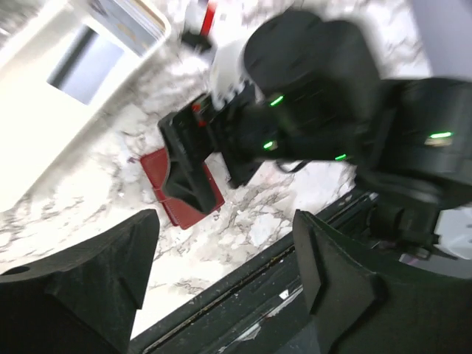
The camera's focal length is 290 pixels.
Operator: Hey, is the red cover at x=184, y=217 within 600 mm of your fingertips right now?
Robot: Yes
